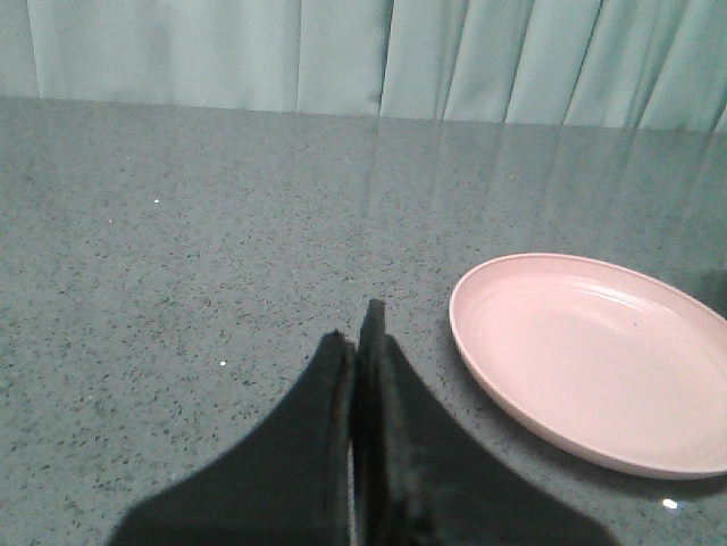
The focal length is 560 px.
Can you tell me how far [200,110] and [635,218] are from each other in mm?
539

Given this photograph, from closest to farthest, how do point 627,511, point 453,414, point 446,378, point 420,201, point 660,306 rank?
point 627,511, point 453,414, point 446,378, point 660,306, point 420,201

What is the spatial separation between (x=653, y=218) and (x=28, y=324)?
1.846 ft

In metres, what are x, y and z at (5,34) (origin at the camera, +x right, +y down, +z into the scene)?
(-0.427, -0.253, 0.666)

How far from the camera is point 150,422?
0.965ft

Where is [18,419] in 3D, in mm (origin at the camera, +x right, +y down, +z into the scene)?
(-177, 88, 288)

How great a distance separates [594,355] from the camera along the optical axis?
373mm

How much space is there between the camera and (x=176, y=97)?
2.423 ft

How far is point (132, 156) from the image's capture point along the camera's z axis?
589mm

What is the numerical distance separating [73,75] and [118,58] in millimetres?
61

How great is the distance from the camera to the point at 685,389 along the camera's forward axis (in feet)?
1.151

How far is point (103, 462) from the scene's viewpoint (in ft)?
0.890

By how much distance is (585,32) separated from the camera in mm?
780

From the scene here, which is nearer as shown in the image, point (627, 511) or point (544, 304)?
point (627, 511)

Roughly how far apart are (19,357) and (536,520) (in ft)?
1.135

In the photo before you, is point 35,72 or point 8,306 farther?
point 35,72

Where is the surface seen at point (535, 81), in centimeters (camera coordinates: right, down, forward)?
(24.6, -23.9, 80.5)

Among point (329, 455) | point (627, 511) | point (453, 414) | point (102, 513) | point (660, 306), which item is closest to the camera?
point (329, 455)

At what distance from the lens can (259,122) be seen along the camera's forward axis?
2.366ft

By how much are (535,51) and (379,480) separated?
2.634 feet

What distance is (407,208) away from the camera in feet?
1.791

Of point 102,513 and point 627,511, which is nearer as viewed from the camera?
point 102,513

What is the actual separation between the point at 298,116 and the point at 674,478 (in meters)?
0.610
